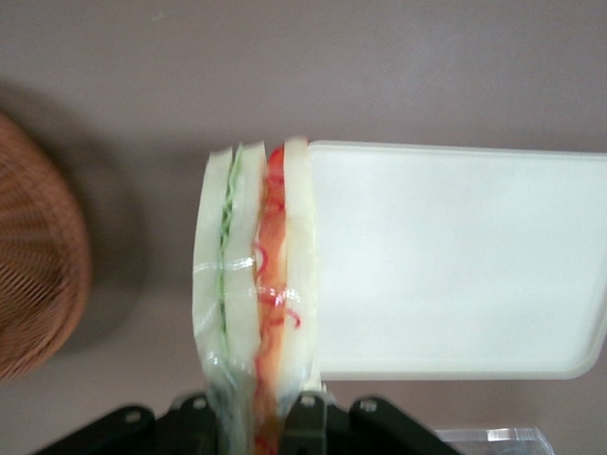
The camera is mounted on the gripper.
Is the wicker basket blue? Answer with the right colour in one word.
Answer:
Brown
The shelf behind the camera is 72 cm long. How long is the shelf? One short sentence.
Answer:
The shelf is 72 cm long.
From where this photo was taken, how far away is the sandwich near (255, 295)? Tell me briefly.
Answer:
Around 0.125 metres.
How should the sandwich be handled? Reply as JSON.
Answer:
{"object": "sandwich", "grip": "gentle", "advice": "Avoid squeezing the soft bread and filling."}
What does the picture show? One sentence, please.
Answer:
A gripper holds a clear-wrapped sandwich over a grey surface, with a white tray to the right and a woven basket to the left.
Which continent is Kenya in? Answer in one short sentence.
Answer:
Kenya is in Africa.
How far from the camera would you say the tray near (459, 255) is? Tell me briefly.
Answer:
The depth is 0.404 metres.
